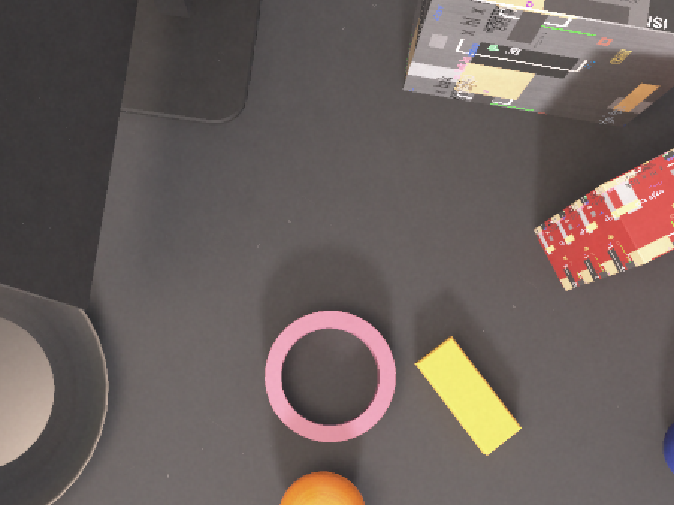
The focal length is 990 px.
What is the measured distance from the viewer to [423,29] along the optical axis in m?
0.673

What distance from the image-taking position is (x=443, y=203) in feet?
2.637

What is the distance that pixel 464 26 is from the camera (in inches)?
25.81

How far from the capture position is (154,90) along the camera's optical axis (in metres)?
0.798

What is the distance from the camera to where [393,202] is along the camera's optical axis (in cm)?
80.3

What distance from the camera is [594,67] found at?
69.2 cm

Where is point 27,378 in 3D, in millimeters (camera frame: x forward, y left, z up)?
(773, 239, -98)

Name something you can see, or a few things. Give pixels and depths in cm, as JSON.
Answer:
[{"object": "box", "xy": [565, 14], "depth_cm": 61.2}]

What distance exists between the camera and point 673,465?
0.747m

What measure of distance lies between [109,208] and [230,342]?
0.144m

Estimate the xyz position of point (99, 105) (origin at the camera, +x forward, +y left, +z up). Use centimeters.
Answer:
(65.9, 15.6, 9.7)

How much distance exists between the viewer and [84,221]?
0.661 metres

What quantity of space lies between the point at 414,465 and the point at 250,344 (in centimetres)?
16.1
